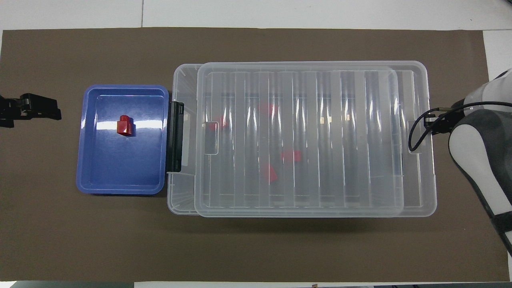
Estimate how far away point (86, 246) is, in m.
0.82
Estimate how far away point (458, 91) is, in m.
0.88
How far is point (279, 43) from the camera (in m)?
0.89
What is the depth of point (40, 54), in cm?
89.5
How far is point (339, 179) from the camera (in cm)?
66.8
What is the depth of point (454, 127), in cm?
42.2
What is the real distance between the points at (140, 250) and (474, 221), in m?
1.01
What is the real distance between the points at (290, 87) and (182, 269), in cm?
61.2
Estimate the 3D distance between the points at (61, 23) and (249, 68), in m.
0.70
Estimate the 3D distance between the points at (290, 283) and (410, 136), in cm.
54.4
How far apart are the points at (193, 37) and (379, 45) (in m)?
0.60
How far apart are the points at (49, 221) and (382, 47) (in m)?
1.17
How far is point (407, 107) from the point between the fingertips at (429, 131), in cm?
8.8
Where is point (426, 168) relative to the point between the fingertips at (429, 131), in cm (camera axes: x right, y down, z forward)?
-3.4, 9.0, -4.1
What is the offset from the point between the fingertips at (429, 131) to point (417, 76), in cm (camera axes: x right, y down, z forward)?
-3.7, -13.7, -1.0
